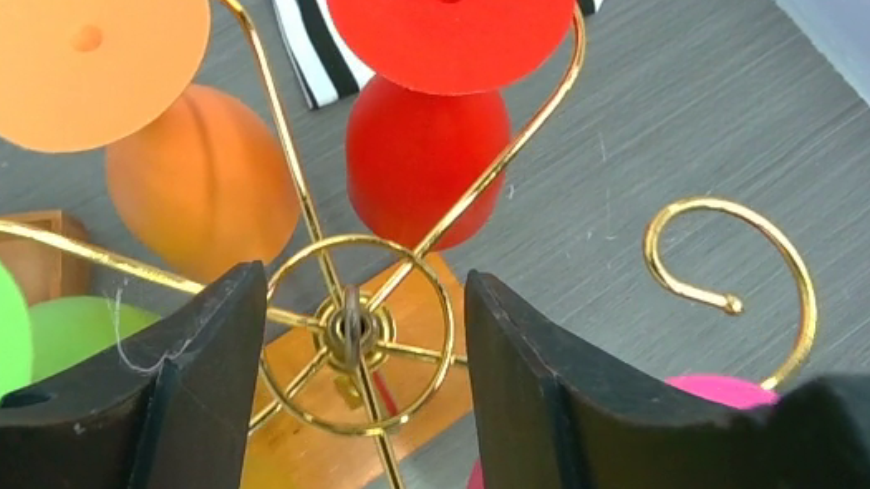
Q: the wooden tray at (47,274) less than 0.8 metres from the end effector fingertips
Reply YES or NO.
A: YES
